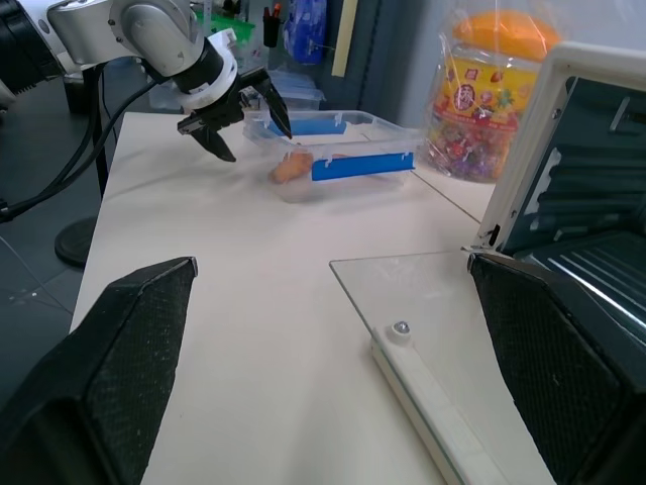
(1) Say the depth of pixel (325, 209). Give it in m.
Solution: ~0.435 meters
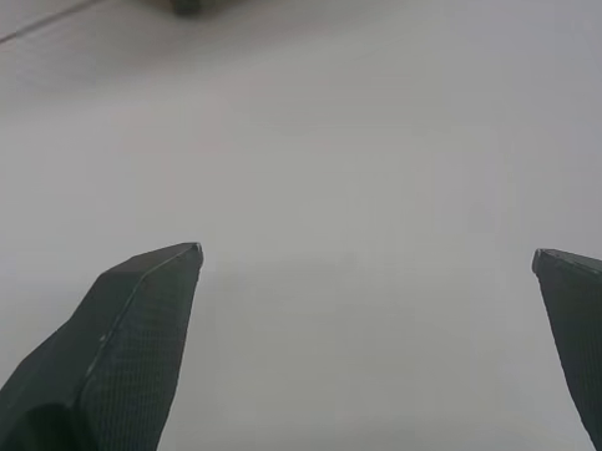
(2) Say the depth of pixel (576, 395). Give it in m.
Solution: ~0.079 meters
